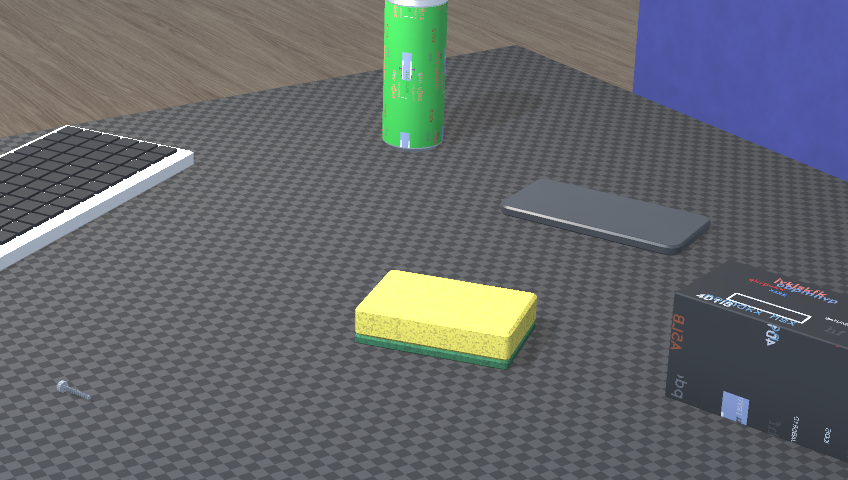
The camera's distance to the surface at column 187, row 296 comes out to 119.8 centimeters.
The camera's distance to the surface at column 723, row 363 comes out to 104.6 centimeters.
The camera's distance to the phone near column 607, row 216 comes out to 133.3 centimeters.
